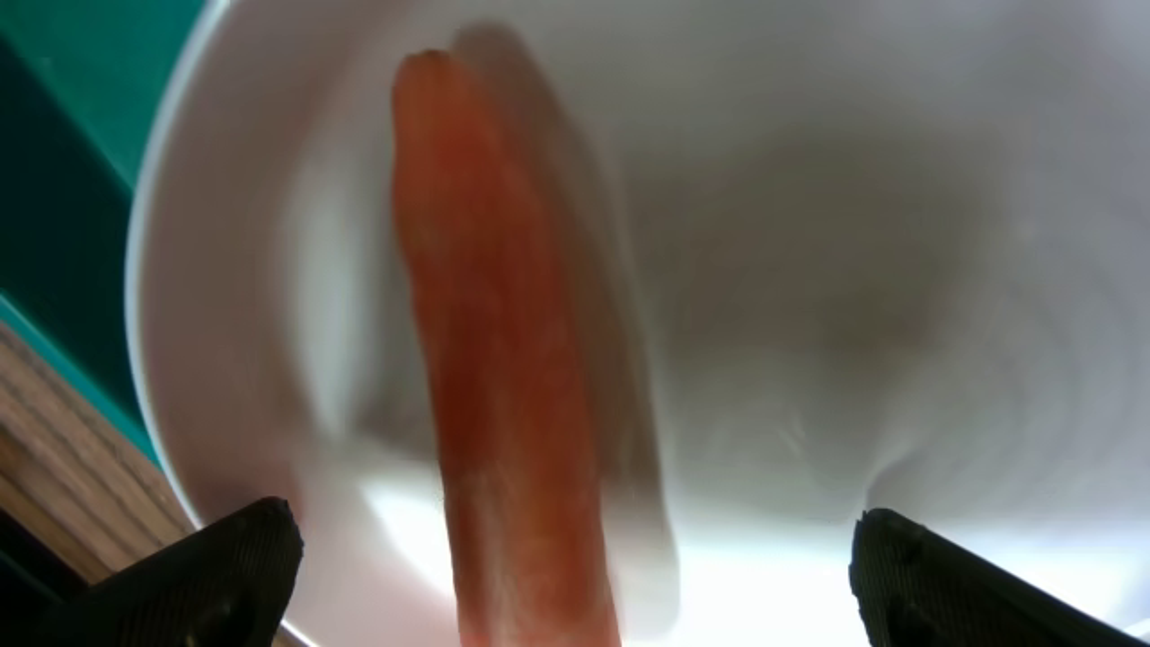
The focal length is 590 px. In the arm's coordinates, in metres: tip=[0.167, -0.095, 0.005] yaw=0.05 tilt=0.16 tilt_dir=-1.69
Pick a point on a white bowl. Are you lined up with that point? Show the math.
White bowl: at (852, 168)
Going straight down, the gripper lands at: (570, 531)
Offset right in the image ≈ 0.033 m
Offset up in the image ≈ 0.057 m
Image right, in the arm's axes = (cos(yaw), sin(yaw)) = (cos(0.05), sin(0.05)) = (0.999, 0.050)
Image up, in the arm's axes = (-sin(yaw), cos(yaw)) = (-0.050, 0.999)
Move = offset right · image right + offset up · image up = 0.033 · (0.999, 0.050) + 0.057 · (-0.050, 0.999) = (0.030, 0.059) m
New position = tip + move = (0.167, -0.095) + (0.030, 0.059) = (0.197, -0.036) m
Distance to move = √(0.030² + 0.059²) = 0.066 m
Lined up (within 0.02 m)? 0.066 ≥ 0.02, so no
